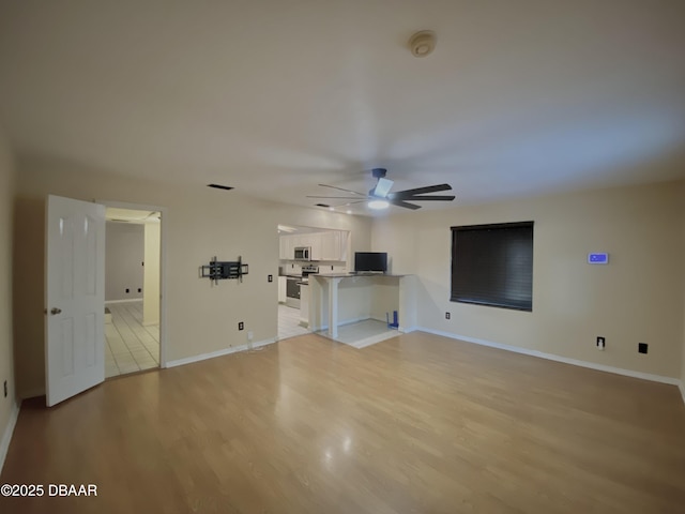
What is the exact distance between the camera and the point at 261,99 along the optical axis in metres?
1.72

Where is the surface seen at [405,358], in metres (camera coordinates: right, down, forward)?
(0.92, 1.49, 4.27)

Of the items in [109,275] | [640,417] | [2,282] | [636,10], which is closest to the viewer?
[636,10]

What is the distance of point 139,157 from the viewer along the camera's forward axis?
9.14 ft

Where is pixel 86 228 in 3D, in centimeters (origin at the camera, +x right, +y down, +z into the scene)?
(-276, -31, 311)

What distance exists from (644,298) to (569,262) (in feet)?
2.80

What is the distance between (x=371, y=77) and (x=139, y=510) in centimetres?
276

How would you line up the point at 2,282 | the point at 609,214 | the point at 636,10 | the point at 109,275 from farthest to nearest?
the point at 109,275 > the point at 609,214 > the point at 2,282 > the point at 636,10

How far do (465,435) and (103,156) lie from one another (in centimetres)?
415

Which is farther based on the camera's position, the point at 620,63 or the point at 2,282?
the point at 2,282

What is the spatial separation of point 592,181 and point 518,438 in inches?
121

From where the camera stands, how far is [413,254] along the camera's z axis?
600cm

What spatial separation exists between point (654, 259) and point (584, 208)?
3.15ft

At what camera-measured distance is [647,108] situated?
1.75 metres

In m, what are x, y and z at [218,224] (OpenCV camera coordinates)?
(-1.84, -0.48, 4.29)

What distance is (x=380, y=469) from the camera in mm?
2041

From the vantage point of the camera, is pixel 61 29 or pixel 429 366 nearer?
pixel 61 29

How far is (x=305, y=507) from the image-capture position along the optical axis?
172 centimetres

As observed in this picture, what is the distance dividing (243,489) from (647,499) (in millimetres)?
2541

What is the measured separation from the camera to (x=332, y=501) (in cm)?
176

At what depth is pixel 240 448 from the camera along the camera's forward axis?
225 centimetres

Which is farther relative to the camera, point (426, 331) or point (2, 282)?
point (426, 331)

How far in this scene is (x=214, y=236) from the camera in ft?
13.9
